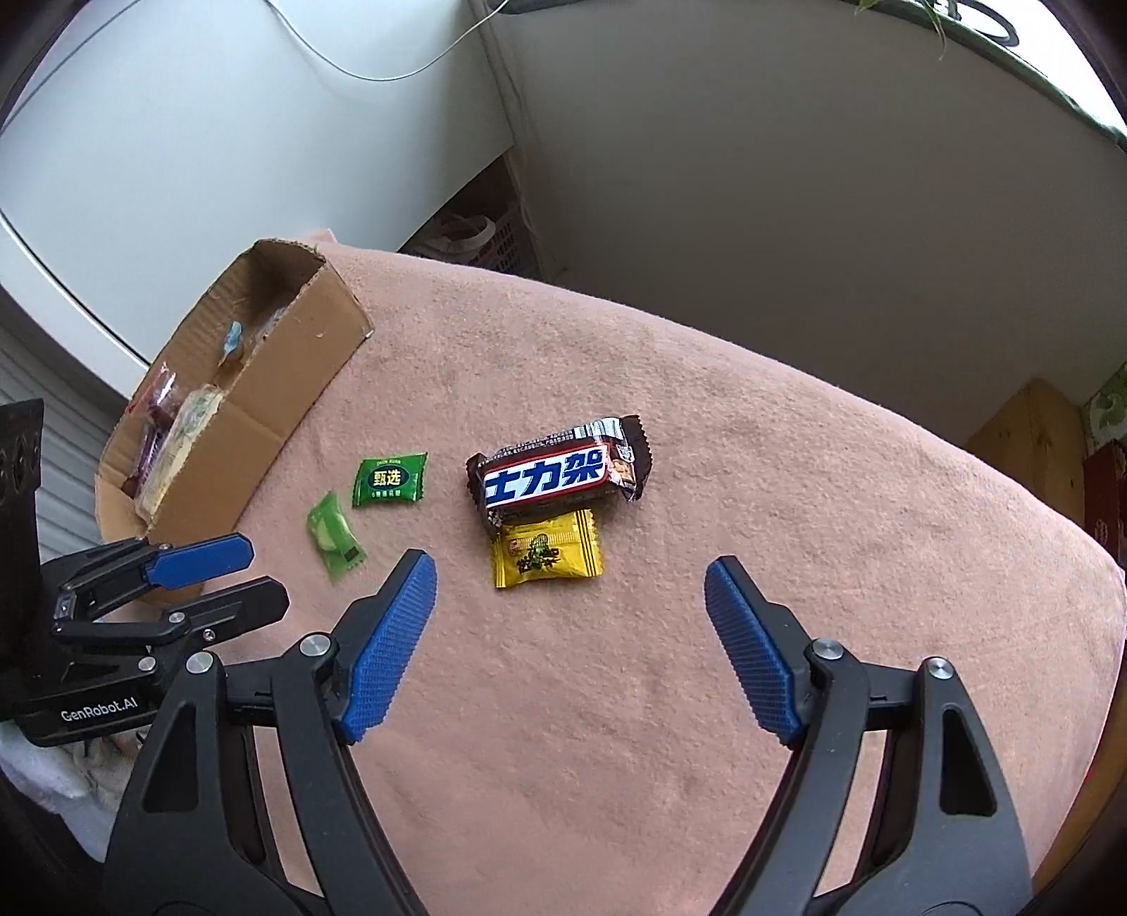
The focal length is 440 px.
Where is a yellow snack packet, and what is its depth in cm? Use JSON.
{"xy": [557, 548], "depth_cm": 17.4}
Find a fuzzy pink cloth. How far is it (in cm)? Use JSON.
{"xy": [569, 752], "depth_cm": 14.4}
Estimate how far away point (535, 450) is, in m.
0.182
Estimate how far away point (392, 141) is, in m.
0.426
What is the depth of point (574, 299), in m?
0.244
